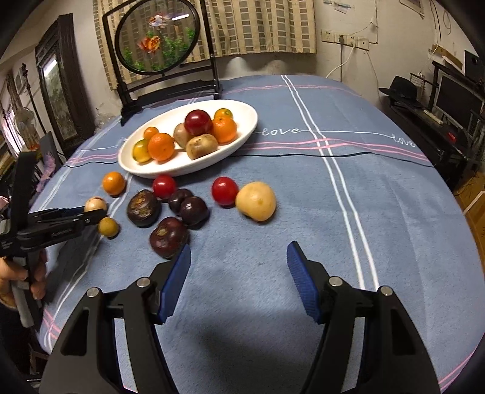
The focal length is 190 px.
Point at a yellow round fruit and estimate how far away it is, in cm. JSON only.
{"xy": [256, 198], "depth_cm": 16.8}
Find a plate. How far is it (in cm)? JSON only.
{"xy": [245, 114], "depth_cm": 32.0}
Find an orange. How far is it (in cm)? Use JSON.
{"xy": [160, 144], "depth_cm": 25.4}
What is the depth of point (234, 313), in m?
0.12
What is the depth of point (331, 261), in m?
0.14
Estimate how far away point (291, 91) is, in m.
0.43
